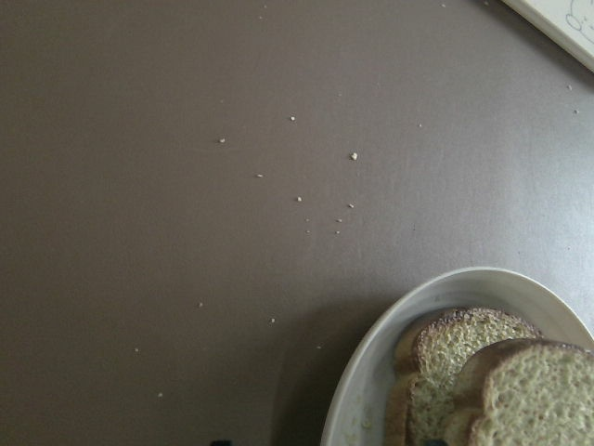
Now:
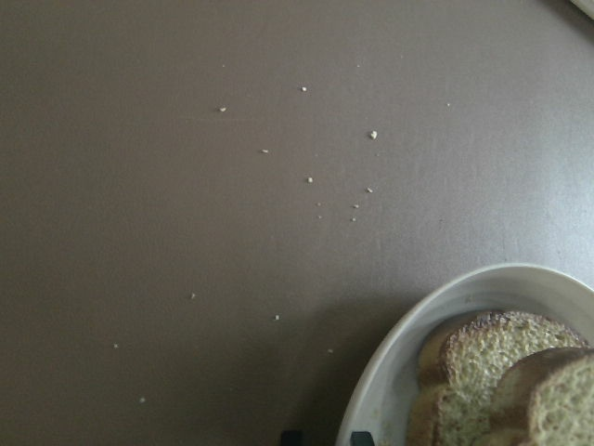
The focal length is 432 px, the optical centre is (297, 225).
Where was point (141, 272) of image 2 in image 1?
[157, 286]
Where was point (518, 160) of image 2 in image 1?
[483, 172]
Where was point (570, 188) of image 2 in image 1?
[530, 195]
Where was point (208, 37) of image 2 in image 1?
[207, 75]
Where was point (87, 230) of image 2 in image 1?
[110, 252]
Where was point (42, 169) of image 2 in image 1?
[69, 200]
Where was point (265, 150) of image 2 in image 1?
[260, 175]
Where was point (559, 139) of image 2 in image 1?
[520, 152]
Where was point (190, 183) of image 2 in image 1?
[196, 206]
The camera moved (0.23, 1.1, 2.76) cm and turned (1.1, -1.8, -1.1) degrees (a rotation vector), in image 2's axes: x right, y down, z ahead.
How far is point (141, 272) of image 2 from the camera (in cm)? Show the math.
Match in image 1: (157, 286)
Lens distortion: small
With the camera's turn undone = (157, 286) rotated by (-1.1, 1.8, 1.1) degrees = (170, 291)
Shift in x = 170 - 141 = 29 px
Pixels from centre = 170 - 297 = -127 px
Depth = (focal length × move right - pixels from centre × move ahead) / shift = (432 × 0.23 - (-127) × 2.76) / 29 = (99.36 - (-350.52)) / 29 = 449.88 / 29 = 15.5 cm
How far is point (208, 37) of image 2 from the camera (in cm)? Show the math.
Match in image 1: (207, 75)
Lens distortion: small
With the camera's turn undone = (207, 75) rotated by (-1.1, 1.8, 1.1) degrees = (224, 84)
Shift in y = 84 - 37 = 47 px
Pixels from centre = 84 - 225 = -141 px
Depth = (focal length × move down - pixels from centre × move ahead) / shift = (432 × 1.1 - (-141) × 2.76) / 47 = (475.2 - (-389.16)) / 47 = 864.36 / 47 = 18.4 cm
